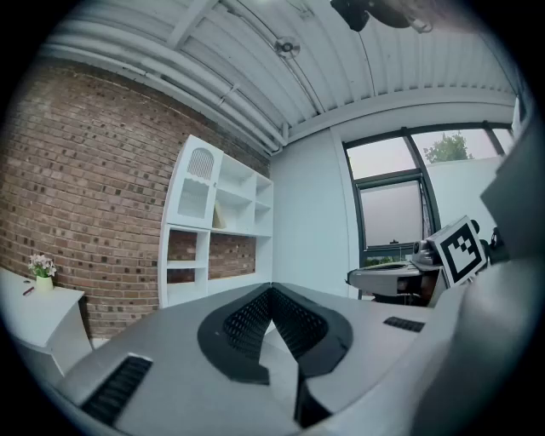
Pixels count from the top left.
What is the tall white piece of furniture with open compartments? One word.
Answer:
Shelf
how far apart pixel x=231, y=197 and pixel x=379, y=233
[millimetres] No need to be exact.
Answer:
~1659 mm
Find the depth of pixel x=335, y=286. [millimetres] No need to be exact.
Answer:
Maybe 1154 mm.
Which is closest to the camera between pixel x=305, y=243 and the spot at x=219, y=217?
Answer:
the spot at x=219, y=217
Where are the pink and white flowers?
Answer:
The flowers are in a small vase on the white table at the left.
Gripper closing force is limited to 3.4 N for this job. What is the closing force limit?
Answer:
3.4 N
depth check: pixel x=227, y=232 vs pixel x=304, y=296, which is farther
Answer:
pixel x=227, y=232
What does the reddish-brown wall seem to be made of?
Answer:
Bricks
